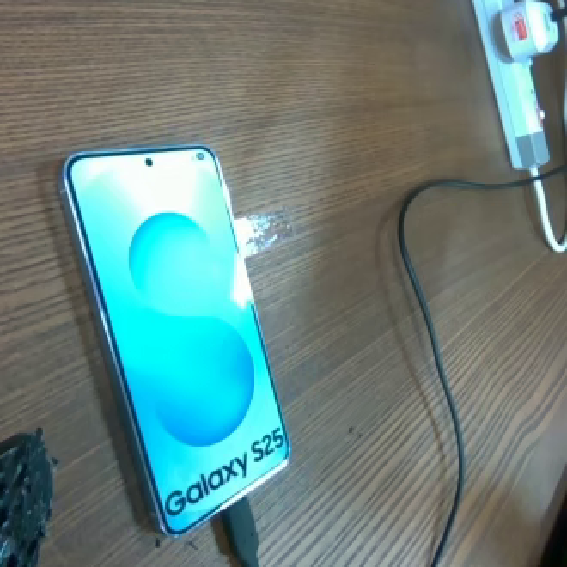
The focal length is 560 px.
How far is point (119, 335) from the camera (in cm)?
20.0
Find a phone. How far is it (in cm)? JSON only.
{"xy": [150, 208], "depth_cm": 21.6}
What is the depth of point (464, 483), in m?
0.39
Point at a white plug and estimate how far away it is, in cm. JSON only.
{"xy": [531, 33], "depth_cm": 49.2}
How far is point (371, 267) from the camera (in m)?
0.34
